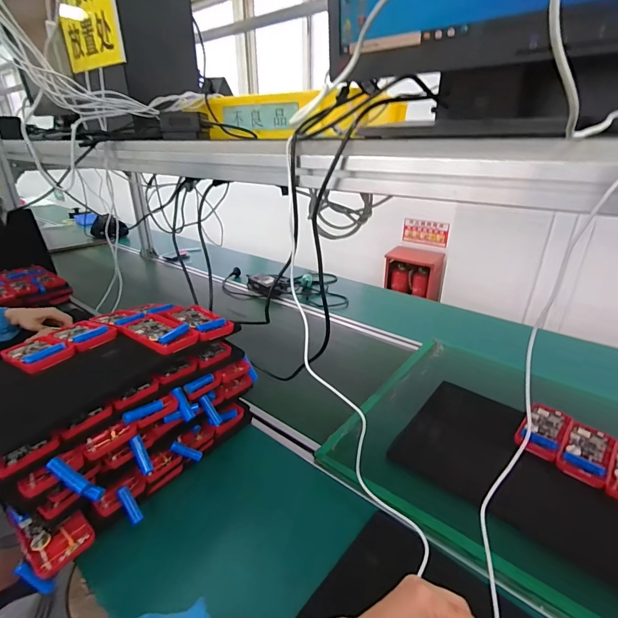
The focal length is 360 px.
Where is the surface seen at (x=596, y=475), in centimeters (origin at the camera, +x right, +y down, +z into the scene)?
(42.4, 24.6, 52.5)

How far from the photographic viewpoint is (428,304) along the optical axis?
2182 mm

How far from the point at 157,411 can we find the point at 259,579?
28.0cm

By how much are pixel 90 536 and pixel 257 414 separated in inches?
11.88

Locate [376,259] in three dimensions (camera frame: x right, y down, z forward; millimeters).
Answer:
(456, -336, 2421)

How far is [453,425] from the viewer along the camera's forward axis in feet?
2.013

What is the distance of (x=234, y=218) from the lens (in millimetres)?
1326

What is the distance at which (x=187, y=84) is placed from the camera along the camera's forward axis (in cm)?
90.4

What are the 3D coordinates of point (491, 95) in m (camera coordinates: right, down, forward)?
(0.202, -0.237, 0.395)

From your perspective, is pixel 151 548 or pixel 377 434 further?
pixel 377 434

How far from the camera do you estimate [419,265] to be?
2351 millimetres

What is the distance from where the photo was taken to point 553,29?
7.87 inches

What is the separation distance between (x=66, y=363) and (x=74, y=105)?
1.618 feet

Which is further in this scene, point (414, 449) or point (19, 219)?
point (19, 219)

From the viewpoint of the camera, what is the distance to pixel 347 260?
2.460m

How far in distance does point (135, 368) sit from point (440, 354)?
66.5 centimetres

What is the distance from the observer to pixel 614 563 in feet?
1.623

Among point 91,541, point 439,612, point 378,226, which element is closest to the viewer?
point 439,612

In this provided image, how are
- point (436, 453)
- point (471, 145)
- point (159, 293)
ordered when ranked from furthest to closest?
1. point (159, 293)
2. point (436, 453)
3. point (471, 145)

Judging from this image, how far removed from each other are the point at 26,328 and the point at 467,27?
1.115 metres

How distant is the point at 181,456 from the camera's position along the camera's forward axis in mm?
549

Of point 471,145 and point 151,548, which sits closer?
point 471,145

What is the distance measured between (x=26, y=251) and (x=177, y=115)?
951 millimetres
